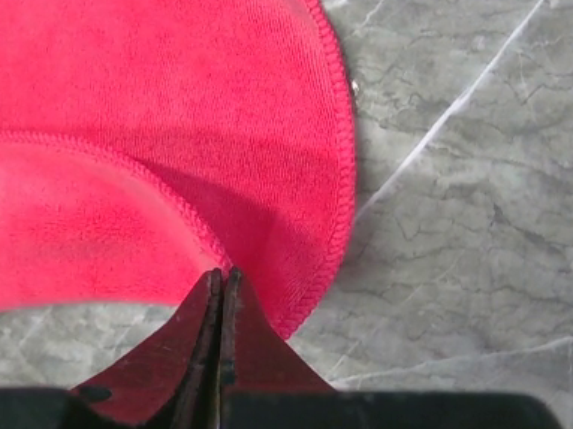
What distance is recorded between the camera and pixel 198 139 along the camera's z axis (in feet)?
0.76

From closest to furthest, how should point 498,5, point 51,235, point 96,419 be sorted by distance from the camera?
point 96,419, point 498,5, point 51,235

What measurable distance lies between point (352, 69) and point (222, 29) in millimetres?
53

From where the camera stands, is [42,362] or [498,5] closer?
[498,5]

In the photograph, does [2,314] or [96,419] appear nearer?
[96,419]

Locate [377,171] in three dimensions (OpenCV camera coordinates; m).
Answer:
(0.034, -0.016, 0.224)

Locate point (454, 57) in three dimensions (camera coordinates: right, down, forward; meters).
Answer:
(0.060, -0.056, 0.215)

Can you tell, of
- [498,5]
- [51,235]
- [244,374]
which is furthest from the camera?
[51,235]

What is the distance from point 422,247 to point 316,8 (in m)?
0.10

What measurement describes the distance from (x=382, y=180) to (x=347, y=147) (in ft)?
0.06

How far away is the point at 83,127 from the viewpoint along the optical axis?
24.3 cm

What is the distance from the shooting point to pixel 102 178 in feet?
0.74

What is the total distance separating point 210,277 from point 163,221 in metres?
0.09

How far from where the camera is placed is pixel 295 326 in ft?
0.69

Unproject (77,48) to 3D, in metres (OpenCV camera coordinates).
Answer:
(-0.089, -0.070, 0.243)

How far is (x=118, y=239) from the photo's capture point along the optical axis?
233mm

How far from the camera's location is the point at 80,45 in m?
0.24

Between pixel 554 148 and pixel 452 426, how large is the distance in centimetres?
19.8

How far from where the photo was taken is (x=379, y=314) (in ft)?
0.74

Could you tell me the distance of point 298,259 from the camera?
21.5cm

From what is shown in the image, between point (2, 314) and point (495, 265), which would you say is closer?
point (495, 265)

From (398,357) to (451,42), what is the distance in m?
0.12

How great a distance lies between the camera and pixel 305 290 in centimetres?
21.0
